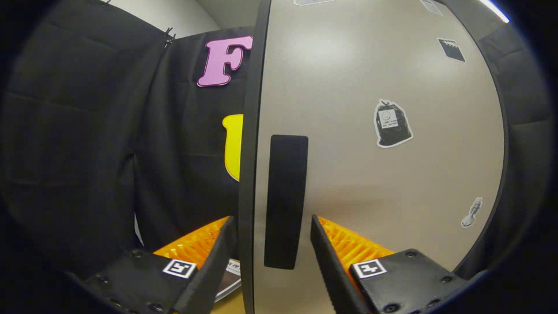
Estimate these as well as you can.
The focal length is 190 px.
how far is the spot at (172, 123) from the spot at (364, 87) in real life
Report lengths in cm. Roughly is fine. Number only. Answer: 74
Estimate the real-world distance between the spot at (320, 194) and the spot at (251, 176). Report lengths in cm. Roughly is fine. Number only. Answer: 6
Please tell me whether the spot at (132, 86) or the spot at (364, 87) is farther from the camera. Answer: spot at (132, 86)
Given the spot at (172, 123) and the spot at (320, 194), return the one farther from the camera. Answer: spot at (172, 123)
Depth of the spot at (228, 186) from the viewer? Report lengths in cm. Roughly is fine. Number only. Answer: 64
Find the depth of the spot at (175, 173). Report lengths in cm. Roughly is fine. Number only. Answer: 65
